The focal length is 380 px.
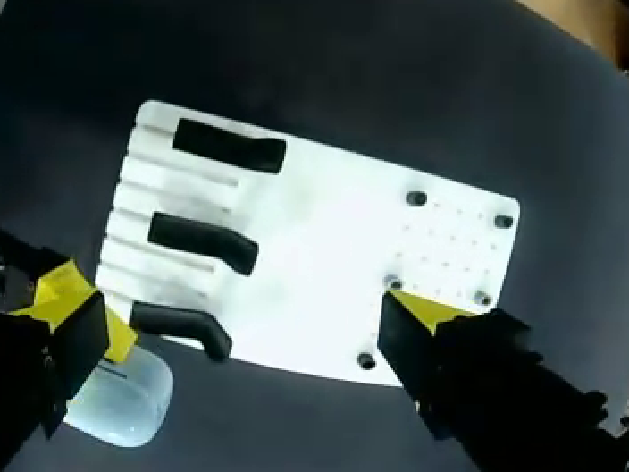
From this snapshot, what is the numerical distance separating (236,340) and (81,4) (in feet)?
0.925

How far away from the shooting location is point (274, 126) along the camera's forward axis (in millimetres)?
244

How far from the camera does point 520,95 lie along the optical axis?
0.269 m

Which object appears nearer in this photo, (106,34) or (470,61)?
(106,34)

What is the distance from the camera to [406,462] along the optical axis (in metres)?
0.293

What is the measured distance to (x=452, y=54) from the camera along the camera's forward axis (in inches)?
10.11

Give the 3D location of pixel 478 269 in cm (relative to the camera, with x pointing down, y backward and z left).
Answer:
(3.0, -27.4, -12.6)

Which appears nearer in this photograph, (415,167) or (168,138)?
(168,138)

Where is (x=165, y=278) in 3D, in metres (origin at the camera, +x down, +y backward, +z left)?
(0.031, -0.239, 0.098)

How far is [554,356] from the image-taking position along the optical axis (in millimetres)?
304

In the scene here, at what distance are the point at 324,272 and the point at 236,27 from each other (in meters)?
0.181

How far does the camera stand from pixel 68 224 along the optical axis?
0.231 metres

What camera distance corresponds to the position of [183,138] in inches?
8.25

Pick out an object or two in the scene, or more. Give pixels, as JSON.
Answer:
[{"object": "case", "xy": [120, 403]}]

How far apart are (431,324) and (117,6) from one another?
0.946 ft

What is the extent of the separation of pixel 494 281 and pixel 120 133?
30.1 cm

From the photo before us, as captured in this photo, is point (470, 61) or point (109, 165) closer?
point (109, 165)

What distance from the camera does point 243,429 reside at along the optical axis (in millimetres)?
267
